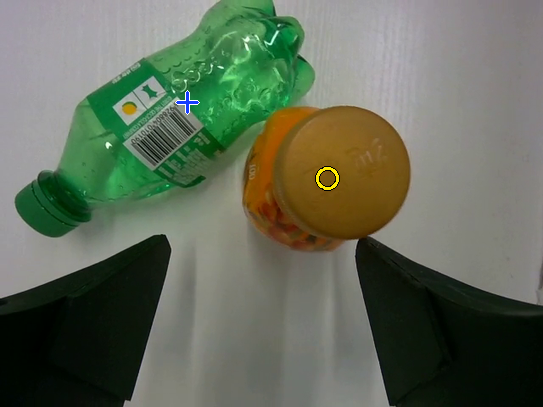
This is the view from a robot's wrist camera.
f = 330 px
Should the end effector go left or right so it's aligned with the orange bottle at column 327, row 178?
right
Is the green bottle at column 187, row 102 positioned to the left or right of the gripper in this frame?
left
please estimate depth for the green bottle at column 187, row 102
~144 millimeters
